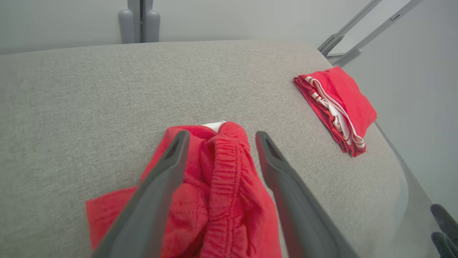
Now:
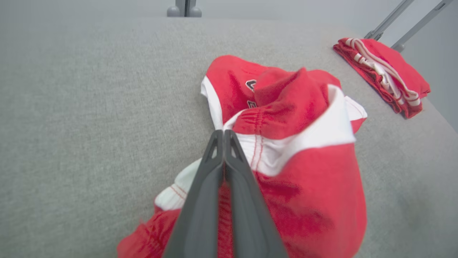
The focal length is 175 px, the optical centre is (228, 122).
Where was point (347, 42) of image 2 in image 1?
[306, 79]
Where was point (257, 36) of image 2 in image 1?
[216, 75]
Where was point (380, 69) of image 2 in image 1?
[333, 110]
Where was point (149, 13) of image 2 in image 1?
[94, 18]
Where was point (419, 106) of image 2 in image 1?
[364, 148]
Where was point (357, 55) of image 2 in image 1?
[315, 94]
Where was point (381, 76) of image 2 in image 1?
[334, 117]
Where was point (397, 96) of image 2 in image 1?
[346, 137]
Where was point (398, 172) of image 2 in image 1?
[338, 219]
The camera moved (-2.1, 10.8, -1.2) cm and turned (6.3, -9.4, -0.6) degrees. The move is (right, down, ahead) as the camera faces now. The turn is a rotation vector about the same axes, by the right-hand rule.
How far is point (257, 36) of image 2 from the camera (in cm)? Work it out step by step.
Same point in image 1: (216, 75)
Lens distortion: small
With the camera's turn undone = (216, 75) rotated by (-6.3, 9.4, 0.6) degrees = (245, 95)
Shift in y = 95 - 36 = 59 px
Pixels from centre = 95 - 122 = -27 px
Depth = (focal length · move down - pixels from centre · move ahead) / shift = (175 · 10.8 - (-27) · (-1.2)) / 59 = (1890 - 32.4) / 59 = 1857.6 / 59 = 31.5 cm
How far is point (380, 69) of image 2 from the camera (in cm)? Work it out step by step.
Same point in image 1: (333, 110)
Lens distortion: too large to triangulate
Depth ≈ 30.0 cm
